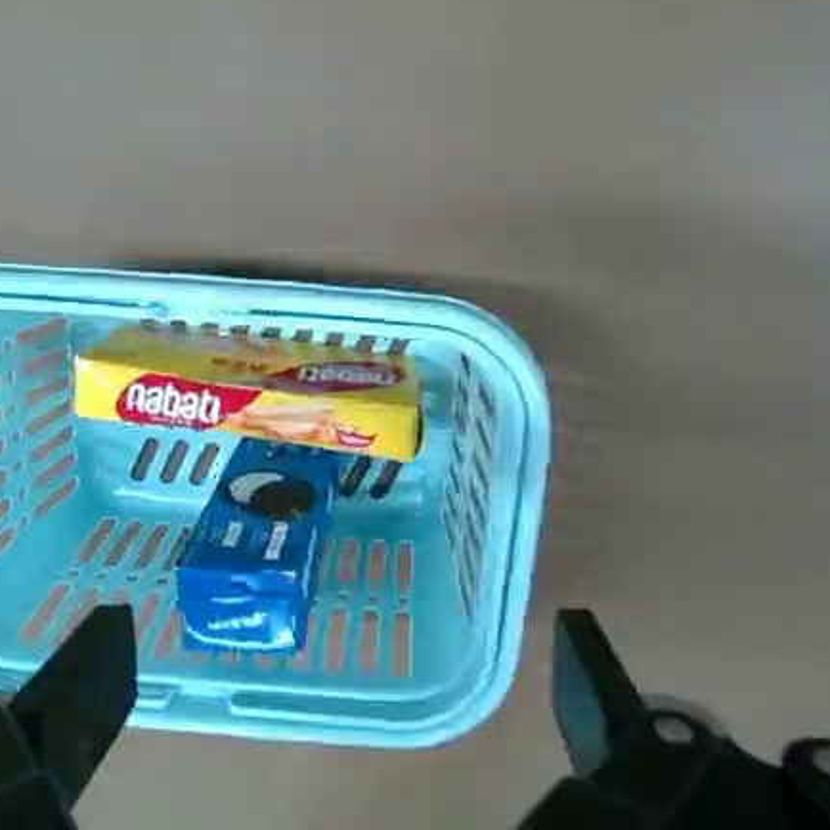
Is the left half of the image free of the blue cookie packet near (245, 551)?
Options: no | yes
no
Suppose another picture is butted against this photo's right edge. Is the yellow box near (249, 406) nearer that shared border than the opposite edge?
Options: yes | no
no
